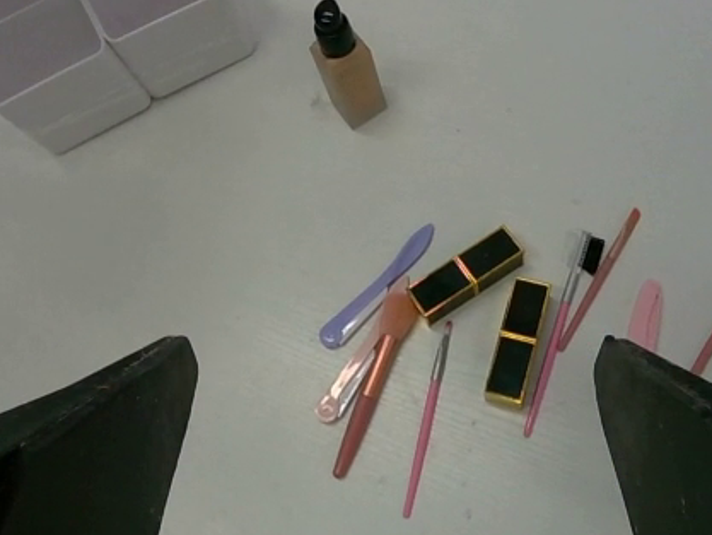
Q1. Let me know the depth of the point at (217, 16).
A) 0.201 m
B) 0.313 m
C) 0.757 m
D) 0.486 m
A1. D

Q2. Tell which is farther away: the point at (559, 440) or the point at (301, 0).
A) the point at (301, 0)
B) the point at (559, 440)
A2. A

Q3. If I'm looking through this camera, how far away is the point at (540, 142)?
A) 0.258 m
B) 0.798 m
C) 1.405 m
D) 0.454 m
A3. D

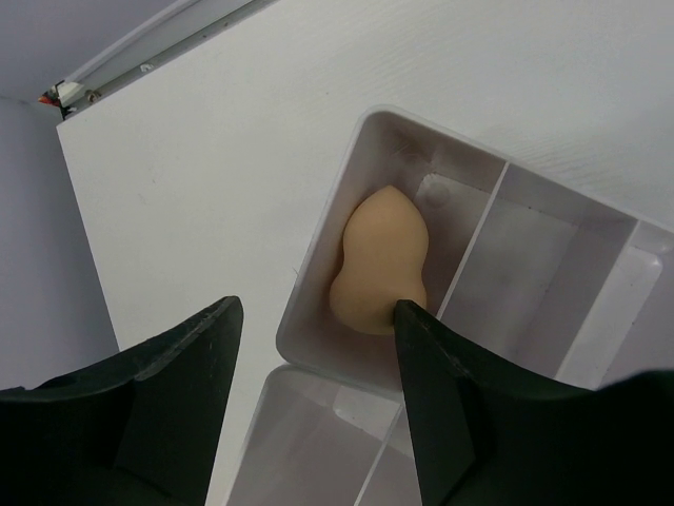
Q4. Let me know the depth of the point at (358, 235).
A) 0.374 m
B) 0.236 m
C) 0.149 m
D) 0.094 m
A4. C

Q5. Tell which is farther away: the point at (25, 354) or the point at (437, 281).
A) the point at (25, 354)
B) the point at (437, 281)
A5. A

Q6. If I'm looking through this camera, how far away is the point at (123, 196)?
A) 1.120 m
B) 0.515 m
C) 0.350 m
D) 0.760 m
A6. C

